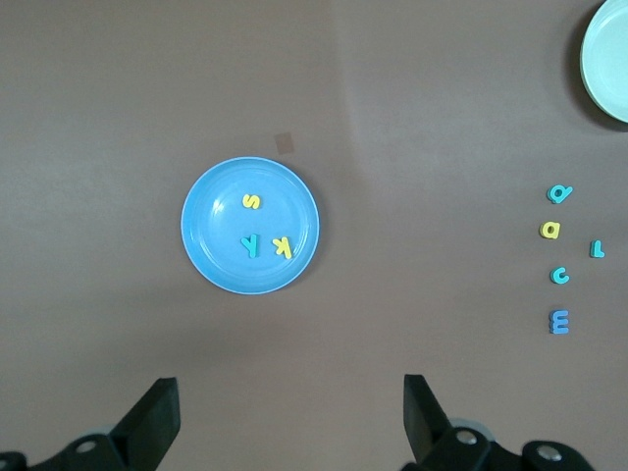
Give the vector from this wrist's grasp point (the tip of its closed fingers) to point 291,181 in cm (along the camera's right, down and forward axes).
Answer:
(-2.6, -14.7, 38.5)

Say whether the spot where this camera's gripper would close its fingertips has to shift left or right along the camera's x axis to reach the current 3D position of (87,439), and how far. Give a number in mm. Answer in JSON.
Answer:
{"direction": "left", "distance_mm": 53}

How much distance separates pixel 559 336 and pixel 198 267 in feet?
1.841

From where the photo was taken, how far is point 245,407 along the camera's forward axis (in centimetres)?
59.5

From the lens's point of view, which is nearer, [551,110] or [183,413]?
[551,110]

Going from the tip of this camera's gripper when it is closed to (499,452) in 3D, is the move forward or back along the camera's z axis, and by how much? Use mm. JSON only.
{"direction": "back", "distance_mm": 61}

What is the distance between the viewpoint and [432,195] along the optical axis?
56.6 cm

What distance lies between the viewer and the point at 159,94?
0.550m

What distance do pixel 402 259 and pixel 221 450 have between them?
0.418m

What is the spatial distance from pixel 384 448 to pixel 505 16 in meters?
0.678

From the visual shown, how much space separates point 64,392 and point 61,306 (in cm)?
13.9

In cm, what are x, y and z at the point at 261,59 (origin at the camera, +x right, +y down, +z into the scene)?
(-8.0, -26.0, 54.6)

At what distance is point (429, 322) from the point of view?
22.97 inches

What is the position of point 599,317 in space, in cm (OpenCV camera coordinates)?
(43.6, 12.0, 58.3)

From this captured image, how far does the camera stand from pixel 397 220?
0.569 m

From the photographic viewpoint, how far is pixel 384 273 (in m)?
0.576

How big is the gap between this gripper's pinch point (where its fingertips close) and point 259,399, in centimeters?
47.6

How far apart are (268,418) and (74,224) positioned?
0.421 metres

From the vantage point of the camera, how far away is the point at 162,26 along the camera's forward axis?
54.1 centimetres

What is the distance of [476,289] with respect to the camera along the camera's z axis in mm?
579

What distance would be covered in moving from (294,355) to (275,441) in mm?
145

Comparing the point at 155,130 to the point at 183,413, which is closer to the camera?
the point at 155,130

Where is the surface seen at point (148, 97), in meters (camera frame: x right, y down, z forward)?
(-0.245, -0.207, 0.550)

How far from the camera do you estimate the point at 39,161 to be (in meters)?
0.558
